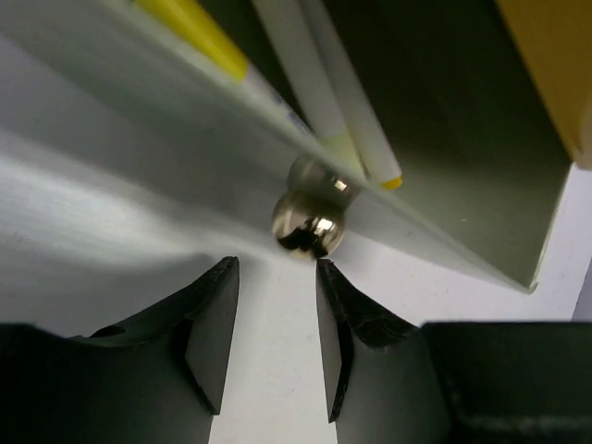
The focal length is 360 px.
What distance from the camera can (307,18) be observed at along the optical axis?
116 millimetres

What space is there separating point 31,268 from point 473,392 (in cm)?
13.4

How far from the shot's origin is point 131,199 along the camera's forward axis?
13.5 centimetres

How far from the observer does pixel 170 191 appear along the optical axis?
0.14 metres

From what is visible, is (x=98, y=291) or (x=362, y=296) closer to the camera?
(x=362, y=296)

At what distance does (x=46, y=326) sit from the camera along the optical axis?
12.5 centimetres

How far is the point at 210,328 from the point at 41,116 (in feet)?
0.28

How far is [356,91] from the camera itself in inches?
5.30

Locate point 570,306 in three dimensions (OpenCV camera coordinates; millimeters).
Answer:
(504, 145, 643)

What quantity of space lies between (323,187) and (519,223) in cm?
10.8

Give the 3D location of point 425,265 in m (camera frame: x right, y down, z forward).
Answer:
(0.106, 0.031, 0.282)

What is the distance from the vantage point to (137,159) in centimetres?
13.3

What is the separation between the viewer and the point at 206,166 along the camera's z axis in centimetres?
15.1

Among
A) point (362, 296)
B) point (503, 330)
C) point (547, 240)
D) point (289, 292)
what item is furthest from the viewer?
point (289, 292)

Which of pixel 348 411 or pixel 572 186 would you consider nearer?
pixel 348 411

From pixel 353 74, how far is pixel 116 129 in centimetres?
8.7

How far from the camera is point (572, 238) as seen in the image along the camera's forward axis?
56.0cm

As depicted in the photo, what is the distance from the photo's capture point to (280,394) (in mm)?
207

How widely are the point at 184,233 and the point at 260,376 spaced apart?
0.09 meters

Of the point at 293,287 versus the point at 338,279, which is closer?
the point at 338,279

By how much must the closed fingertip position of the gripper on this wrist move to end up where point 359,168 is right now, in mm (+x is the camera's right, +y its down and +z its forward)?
(35, -40, 2)

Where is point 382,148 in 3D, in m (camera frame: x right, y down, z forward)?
(0.039, -0.032, 0.152)

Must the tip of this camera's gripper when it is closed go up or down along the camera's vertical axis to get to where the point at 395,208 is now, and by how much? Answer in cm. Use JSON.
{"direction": "up", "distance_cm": 2.1}

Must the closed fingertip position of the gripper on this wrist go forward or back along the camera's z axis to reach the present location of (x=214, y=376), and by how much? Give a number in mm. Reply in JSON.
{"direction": "back", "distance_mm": 46}

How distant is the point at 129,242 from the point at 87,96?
0.173 feet

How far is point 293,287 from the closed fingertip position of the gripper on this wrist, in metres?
0.05

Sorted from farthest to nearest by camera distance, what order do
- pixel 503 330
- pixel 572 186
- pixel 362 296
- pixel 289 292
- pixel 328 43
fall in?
pixel 572 186
pixel 289 292
pixel 328 43
pixel 362 296
pixel 503 330
